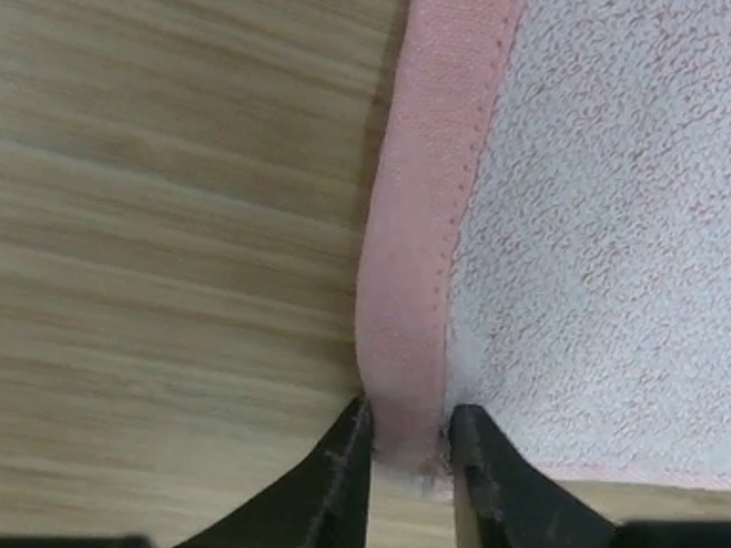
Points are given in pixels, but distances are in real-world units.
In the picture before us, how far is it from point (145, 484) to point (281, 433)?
30mm

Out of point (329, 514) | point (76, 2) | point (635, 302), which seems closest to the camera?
point (329, 514)

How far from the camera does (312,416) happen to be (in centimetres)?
14.9

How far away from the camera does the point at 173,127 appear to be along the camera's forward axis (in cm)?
12.0

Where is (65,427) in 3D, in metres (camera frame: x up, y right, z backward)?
(-0.029, -0.056, -0.143)

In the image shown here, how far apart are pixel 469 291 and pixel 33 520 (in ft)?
0.327

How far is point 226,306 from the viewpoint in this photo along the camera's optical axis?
13.5 cm

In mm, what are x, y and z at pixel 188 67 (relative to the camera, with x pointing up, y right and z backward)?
(31, -26, -116)

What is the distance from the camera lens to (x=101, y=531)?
0.514 feet

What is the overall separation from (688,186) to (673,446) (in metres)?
0.063

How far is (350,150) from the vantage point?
12.4cm

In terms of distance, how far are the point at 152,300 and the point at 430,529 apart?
83mm

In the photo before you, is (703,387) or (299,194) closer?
(299,194)

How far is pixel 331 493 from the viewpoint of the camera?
0.095 metres

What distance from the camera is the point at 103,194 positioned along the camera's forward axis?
0.404 ft

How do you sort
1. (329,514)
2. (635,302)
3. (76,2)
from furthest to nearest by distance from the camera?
(635,302)
(76,2)
(329,514)

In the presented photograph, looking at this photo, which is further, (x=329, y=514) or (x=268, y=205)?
(x=268, y=205)

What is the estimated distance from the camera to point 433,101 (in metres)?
0.120

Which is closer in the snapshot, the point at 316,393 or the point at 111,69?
the point at 111,69

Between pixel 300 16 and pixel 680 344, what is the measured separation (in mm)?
97

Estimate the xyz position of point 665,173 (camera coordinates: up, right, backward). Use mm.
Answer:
(18, 53, -130)

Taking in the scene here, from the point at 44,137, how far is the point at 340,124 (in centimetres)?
4.5

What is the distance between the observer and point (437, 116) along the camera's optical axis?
12.1cm
